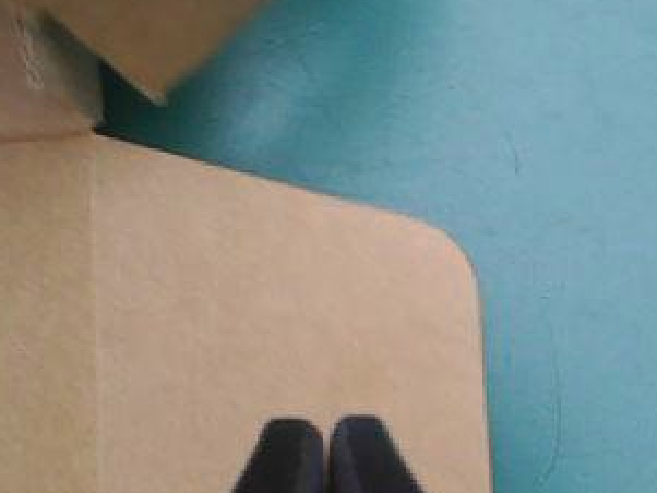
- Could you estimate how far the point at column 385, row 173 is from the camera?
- 29.8 centimetres
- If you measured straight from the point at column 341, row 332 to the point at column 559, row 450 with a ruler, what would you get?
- 6.5 centimetres
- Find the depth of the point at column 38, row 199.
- 29.4 centimetres
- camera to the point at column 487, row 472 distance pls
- 27.7 centimetres
